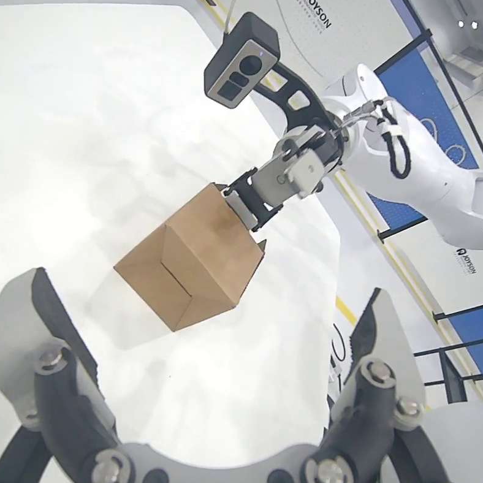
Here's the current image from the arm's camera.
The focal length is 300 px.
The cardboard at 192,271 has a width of 11.1 centimetres.
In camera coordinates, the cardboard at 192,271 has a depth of 22.0 centimetres.
